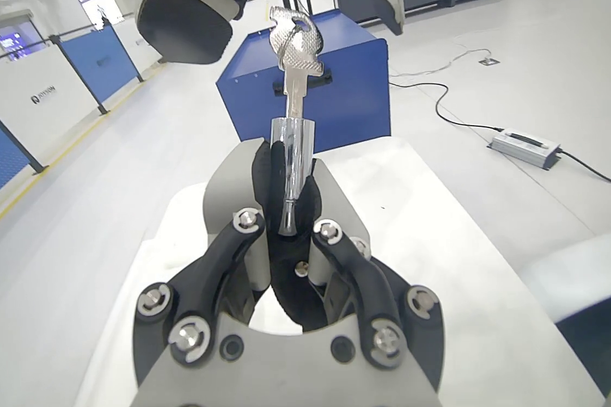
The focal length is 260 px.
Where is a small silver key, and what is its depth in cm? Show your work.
Pixel: (295, 37)
Endpoints: (295, 11), (297, 117)
Size in pixels = √((297 − 295)² + (117 − 11)²) = 106 px
Actual size ≈ 4.8 cm
Distance = focal length × actual size / size in pixels = 260 × 4.8 / 106 = 11.8 cm
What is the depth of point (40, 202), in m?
2.168
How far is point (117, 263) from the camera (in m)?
1.366
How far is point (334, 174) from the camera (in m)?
0.582
